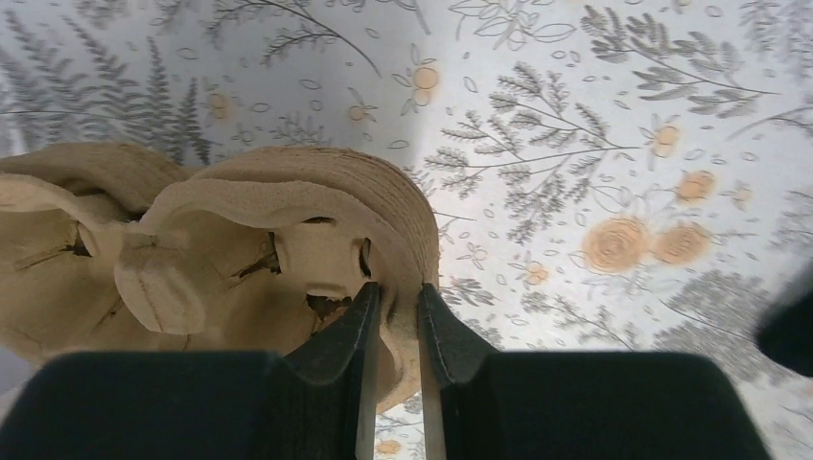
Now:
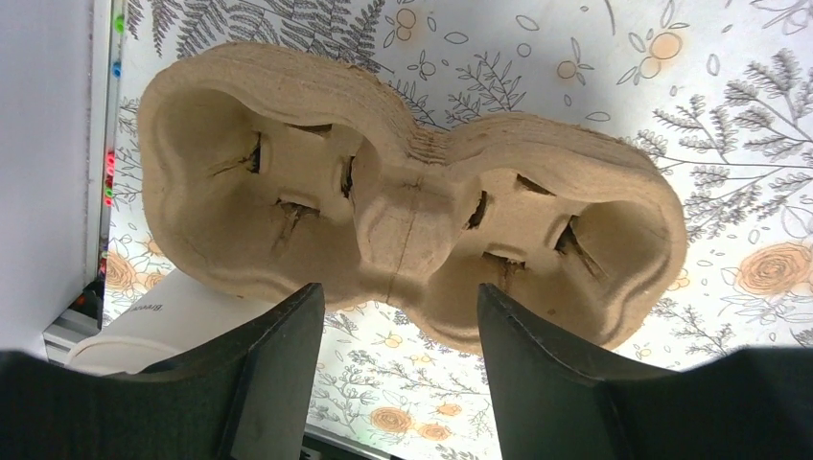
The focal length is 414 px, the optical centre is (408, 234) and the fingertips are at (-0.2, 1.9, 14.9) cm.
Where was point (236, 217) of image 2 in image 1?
[82, 298]
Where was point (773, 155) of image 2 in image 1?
[557, 146]
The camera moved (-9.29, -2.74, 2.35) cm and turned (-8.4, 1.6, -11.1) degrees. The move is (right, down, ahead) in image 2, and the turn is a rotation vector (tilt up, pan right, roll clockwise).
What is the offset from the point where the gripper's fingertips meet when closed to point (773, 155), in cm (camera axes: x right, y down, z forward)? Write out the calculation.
Same point in image 1: (557, 146)
Lens distortion: small
Corrected for the turn = (557, 146) rotated by (8.4, -1.6, 11.1) degrees = (570, 112)
Parallax in x = 570 - 773 = -203 px
Pixels from centre = 570 - 408 = 162 px
Depth = (focal length × move right - pixels from centre × move ahead) / parallax = (414 × (-9.29) - 162 × 2.35) / (-203) = (-3846.06 - 380.7) / (-203) = -4226.76 / (-203) = 20.8 cm
Right of the camera ≈ 18.6 cm
Down from the camera ≈ -4.0 cm
Offset = (right, down, depth) - fingertips = (18.6, -4.0, 20.8) - (-0.2, 1.9, 14.9) = (18.8, -5.9, 5.9) cm
Between the fingers? no
